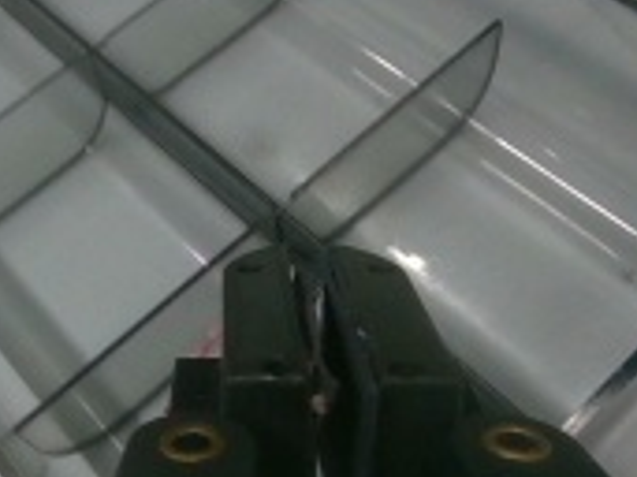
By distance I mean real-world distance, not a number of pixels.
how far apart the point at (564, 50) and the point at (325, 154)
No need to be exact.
Approximately 56mm
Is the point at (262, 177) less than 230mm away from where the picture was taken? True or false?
True
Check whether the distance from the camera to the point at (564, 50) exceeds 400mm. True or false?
False
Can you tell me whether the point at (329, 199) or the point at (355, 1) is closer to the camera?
The point at (329, 199)
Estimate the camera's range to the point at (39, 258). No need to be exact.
Approximately 171mm
